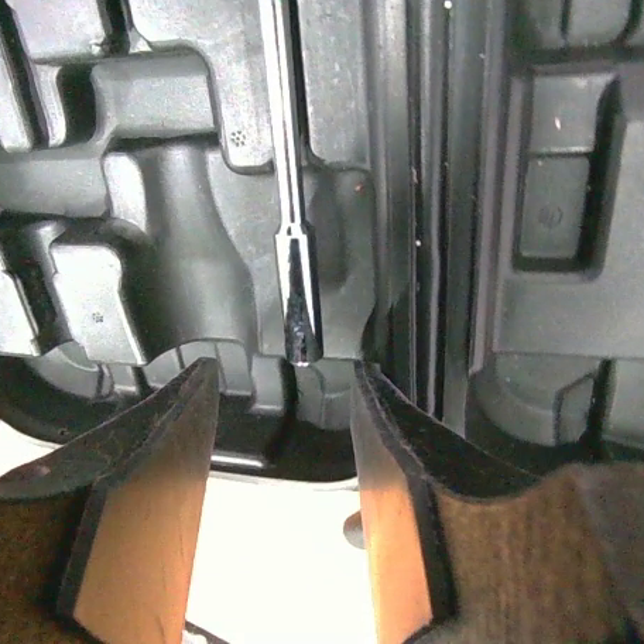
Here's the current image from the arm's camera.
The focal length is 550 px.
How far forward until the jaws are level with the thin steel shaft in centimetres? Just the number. 1.4
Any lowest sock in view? no
